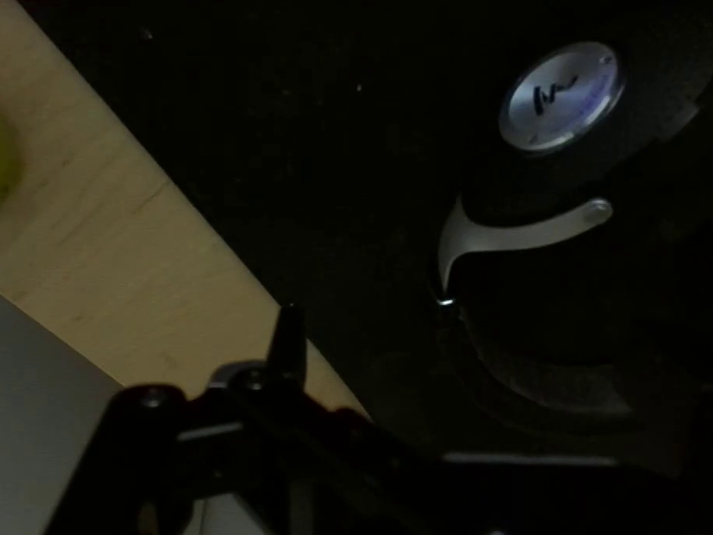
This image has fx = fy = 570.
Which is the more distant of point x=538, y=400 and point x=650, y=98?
point x=538, y=400
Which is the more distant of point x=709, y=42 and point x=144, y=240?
point x=144, y=240
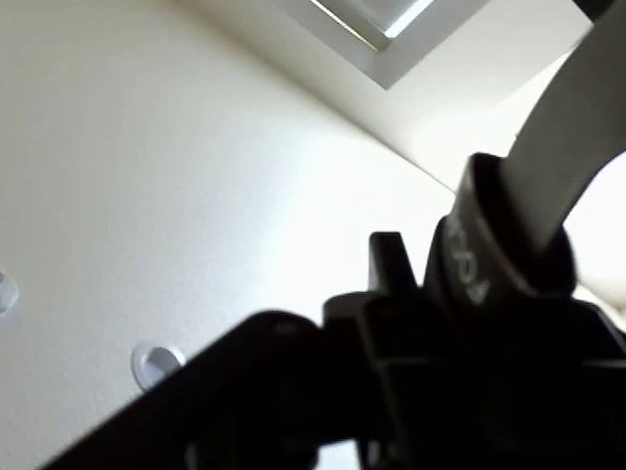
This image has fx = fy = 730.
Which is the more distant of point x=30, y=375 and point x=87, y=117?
point x=87, y=117
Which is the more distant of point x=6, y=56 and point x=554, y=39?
point x=554, y=39
